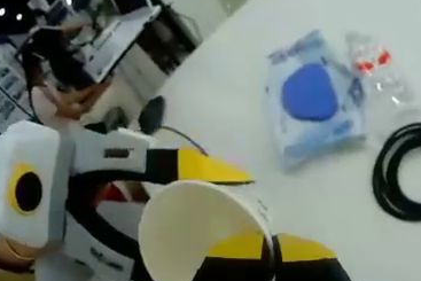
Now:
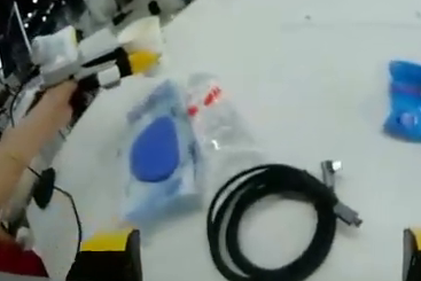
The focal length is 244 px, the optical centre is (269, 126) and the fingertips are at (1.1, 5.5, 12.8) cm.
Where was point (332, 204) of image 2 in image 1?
out of view
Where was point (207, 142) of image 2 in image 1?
[380, 96]
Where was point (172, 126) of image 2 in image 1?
[325, 74]
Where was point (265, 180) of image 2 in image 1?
[420, 135]
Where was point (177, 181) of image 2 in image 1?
[346, 124]
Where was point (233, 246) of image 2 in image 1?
[393, 183]
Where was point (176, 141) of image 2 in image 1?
[331, 88]
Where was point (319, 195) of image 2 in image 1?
out of view
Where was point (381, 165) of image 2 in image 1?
out of view
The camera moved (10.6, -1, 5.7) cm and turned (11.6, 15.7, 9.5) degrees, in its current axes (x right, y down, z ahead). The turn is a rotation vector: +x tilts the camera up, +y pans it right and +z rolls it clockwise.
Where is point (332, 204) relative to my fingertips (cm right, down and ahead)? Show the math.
Match in image 1: out of view, so can't triangulate
Depth ~ 16.9 cm
Right of the camera ~ 4.6 cm
Down from the camera ~ 5.8 cm
Offset = (right, down, depth) - fingertips = (4.6, 5.8, 16.9) - (1.1, 5.5, 12.8) = (3.5, 0.3, 4.1) cm
Between the fingers? no
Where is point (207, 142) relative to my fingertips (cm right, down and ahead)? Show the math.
Match in image 1: (380, 96)
Lens distortion: too large to triangulate
Depth ~ 21.2 cm
Right of the camera ~ -5.6 cm
Down from the camera ~ 1.4 cm
Offset = (right, down, depth) - fingertips = (-5.6, 1.4, 21.2) - (1.1, 5.5, 12.8) = (-6.7, -4.1, 8.4) cm
Between the fingers? no
